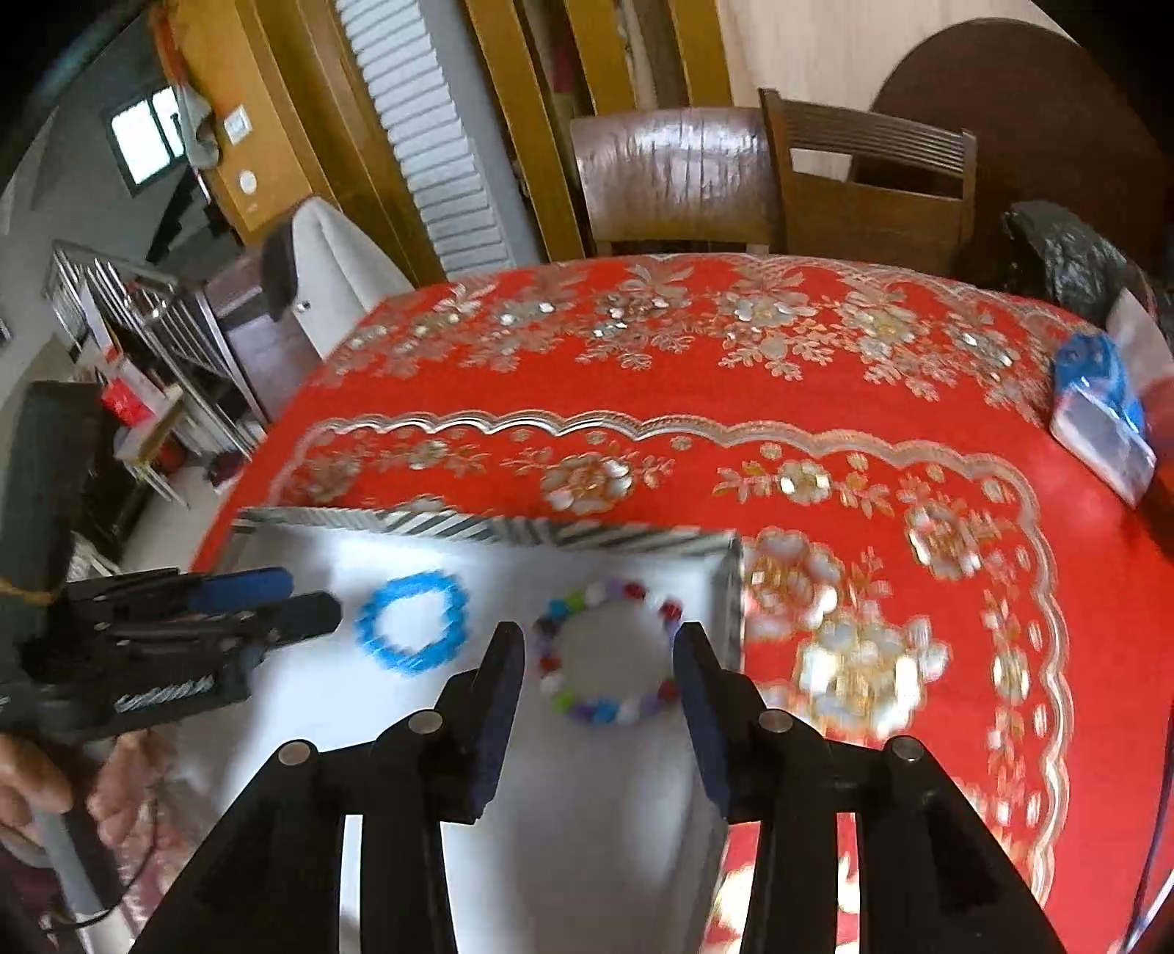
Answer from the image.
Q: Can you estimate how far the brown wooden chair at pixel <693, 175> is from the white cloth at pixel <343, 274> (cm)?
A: 63.1
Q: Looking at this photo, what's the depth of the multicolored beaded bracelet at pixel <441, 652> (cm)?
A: 20.3
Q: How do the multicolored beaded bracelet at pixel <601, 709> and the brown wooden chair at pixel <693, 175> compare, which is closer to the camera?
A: multicolored beaded bracelet
